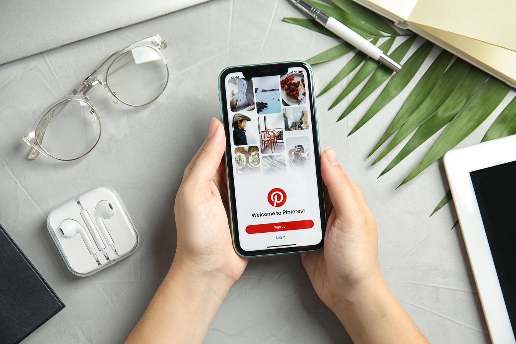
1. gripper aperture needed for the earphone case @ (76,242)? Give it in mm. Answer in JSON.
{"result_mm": 63}
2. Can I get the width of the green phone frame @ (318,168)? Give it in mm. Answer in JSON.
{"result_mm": 72}
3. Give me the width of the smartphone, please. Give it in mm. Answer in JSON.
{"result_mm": 71}
